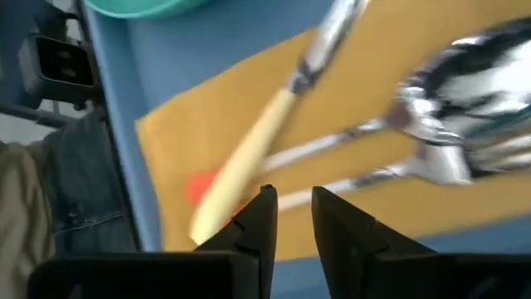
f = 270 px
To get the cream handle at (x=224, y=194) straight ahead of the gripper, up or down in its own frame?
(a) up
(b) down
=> b
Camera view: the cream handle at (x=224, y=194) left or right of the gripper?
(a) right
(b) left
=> b
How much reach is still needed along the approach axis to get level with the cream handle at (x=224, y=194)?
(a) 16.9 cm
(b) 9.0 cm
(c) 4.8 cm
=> c
